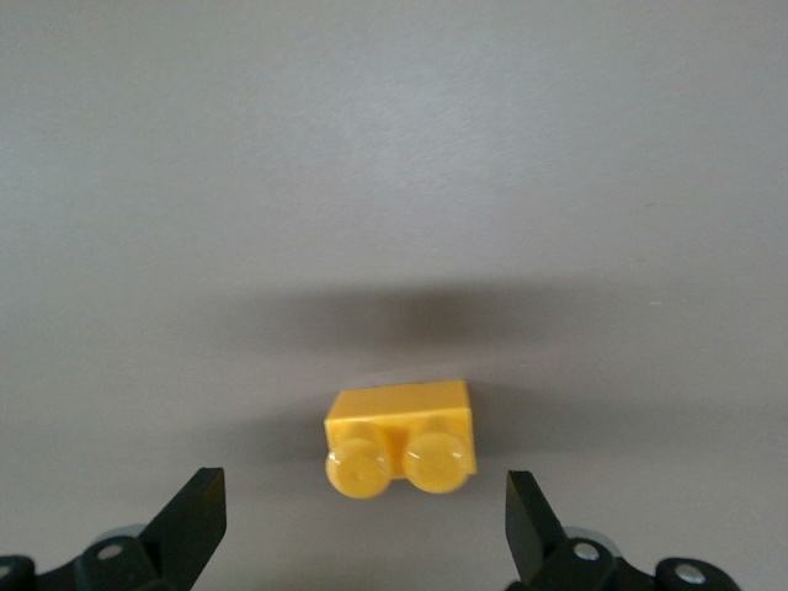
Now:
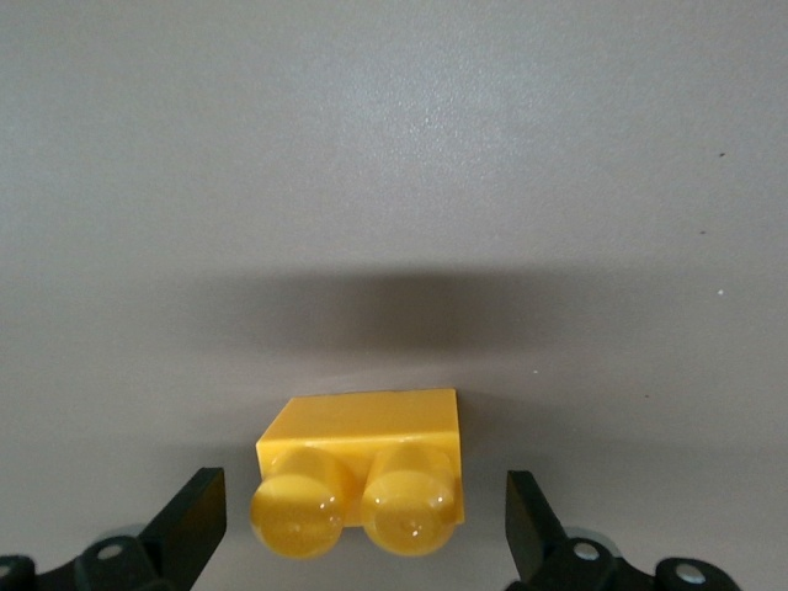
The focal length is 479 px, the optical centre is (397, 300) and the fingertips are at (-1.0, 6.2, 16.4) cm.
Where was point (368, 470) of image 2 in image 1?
[406, 437]
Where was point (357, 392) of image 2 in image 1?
[392, 384]
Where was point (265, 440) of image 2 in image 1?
[330, 419]
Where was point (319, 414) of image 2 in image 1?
[366, 400]
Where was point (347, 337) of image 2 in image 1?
[382, 343]
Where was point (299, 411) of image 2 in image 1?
[351, 399]
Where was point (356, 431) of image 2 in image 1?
[394, 410]
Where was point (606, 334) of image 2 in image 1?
[582, 333]
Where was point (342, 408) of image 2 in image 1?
[382, 396]
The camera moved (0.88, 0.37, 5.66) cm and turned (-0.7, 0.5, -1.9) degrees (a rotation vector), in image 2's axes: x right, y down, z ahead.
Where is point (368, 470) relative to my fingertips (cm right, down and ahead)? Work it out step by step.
Match in image 1: (406, 437)
Lens distortion: small
Corrected for the turn = (406, 437) rotated by (0.7, -0.5, 1.9) degrees = (397, 431)
Parallax in y = 431 - 470 = -39 px
Pixels from centre = 431 - 300 = 131 px
Depth = (focal length · move down - pixels from centre · move ahead) / parallax = (479 · 0.37 - 131 · 5.66) / (-39) = (177.23 - 741.46) / (-39) = -564.23 / (-39) = 14.5 cm
Right of the camera = (x - centre x) · depth / focal length = (368 - 397) · 14.5 / 479 = -0.9 cm
Down from the camera = (y - centre y) · depth / focal length = (470 - 300) · 14.5 / 479 = 5.1 cm
From the fingertips = (right, down, depth) - fingertips = (-0.9, 5.1, 14.5) - (-1.0, 6.2, 16.4) = (0.1, -1.1, -1.9) cm
Between the fingers? maybe
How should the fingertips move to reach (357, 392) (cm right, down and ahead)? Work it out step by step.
Match in image 1: (392, 384)
Lens distortion: small
Corrected for the turn = (392, 384) rotated by (0.7, -0.5, 1.9) degrees = (385, 378)
Parallax in x = 385 - 357 = 28 px
Pixels from centre = 385 - 397 = -12 px
Depth = (focal length · move right - pixels from centre · move ahead) / parallax = (479 · 0.88 - (-12) · 5.66) / 28 = (421.52 - (-67.92)) / 28 = 489.44 / 28 = 17.5 cm
Right of the camera = (x - centre x) · depth / focal length = (357 - 397) · 17.5 / 479 = -1.5 cm
Down from the camera = (y - centre y) · depth / focal length = (392 - 300) · 17.5 / 479 = 3.4 cm
From the fingertips = (right, down, depth) - fingertips = (-1.5, 3.4, 17.5) - (-1.0, 6.2, 16.4) = (-0.5, -2.8, 1.1) cm
Between the fingers? no
